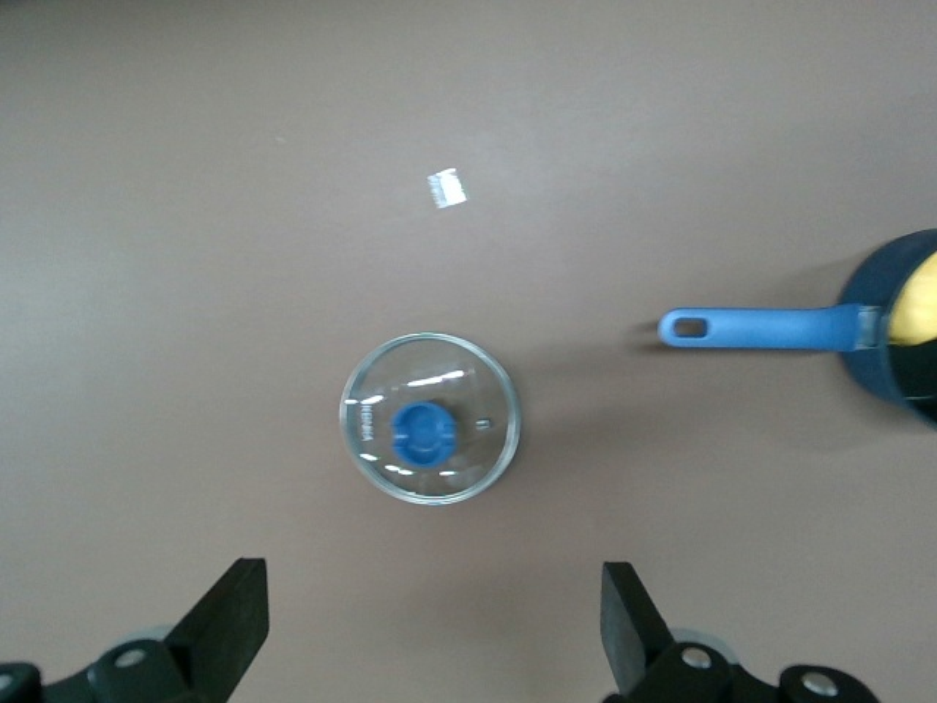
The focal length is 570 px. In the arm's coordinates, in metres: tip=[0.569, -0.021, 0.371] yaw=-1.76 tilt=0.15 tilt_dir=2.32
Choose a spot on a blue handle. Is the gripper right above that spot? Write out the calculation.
Blue handle: pixel (844, 328)
Going straight down, the gripper lands at: (496, 341)
Gap right in the picture ≈ 0.272 m
Gap up in the picture ≈ 0.021 m
Picture right, in the arm's axes = (cos(yaw), sin(yaw)) = (cos(-1.76), sin(-1.76)) = (-0.188, -0.982)
Picture up, in the arm's axes = (-sin(yaw), cos(yaw)) = (0.982, -0.188)
Move = gap right × picture right + gap up × picture up = 0.272 × (-0.188, -0.982) + 0.021 × (0.982, -0.188) = (-0.031, -0.271) m
Goal = tip + move = (0.569, -0.021) + (-0.031, -0.271) = (0.538, -0.292) m
Distance to move = √((-0.031)² + (-0.271)²) = 0.273 m
Lined up (within 0.02 m)? 0.273 ≥ 0.02, so no
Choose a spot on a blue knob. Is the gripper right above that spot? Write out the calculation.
Blue knob: pixel (425, 425)
Going straight down, the gripper lands at: (496, 341)
Gap right in the picture ≈ -0.063 m
Gap up in the picture ≈ -0.068 m
Picture right, in the arm's axes = (cos(yaw), sin(yaw)) = (cos(-1.76), sin(-1.76)) = (-0.188, -0.982)
Picture up, in the arm's axes = (-sin(yaw), cos(yaw)) = (0.982, -0.188)
Move = gap right × picture right + gap up × picture up = -0.063 × (-0.188, -0.982) + (-0.068) × (0.982, -0.188) = (-0.055, 0.075) m
Goal = tip + move = (0.569, -0.021) + (-0.055, 0.075) = (0.514, 0.054) m
Distance to move = √((-0.055)² + 0.075²) = 0.093 m
Lined up (within 0.02 m)? 0.093 ≥ 0.02, so no
